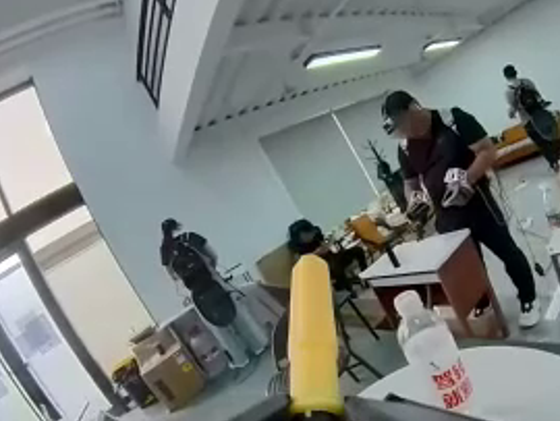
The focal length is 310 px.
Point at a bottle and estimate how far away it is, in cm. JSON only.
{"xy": [426, 341], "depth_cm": 34.7}
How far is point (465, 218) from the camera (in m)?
1.70
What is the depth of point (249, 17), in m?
2.33
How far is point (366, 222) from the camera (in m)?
4.33
